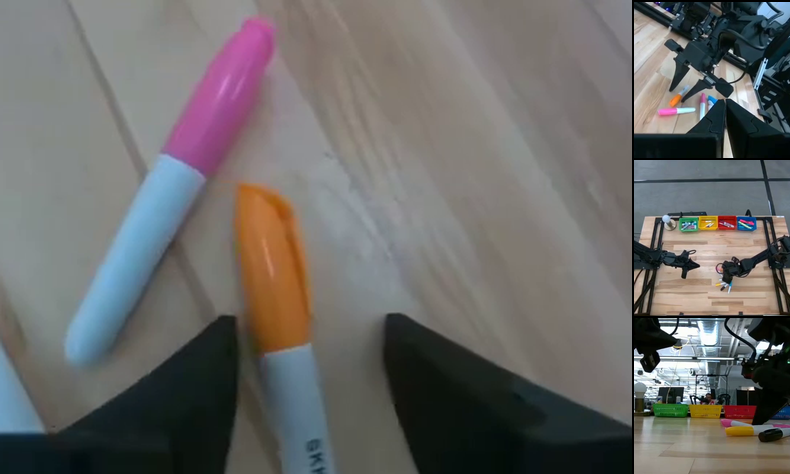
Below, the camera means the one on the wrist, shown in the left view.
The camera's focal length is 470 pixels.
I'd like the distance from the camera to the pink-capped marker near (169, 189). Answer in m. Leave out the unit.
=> 0.093
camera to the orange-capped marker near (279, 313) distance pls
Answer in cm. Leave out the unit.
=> 9.0
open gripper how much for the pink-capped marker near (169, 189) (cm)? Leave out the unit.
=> 1.1
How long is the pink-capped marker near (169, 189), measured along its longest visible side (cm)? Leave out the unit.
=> 7.9
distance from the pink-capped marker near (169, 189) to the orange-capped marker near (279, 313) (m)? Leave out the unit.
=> 0.032
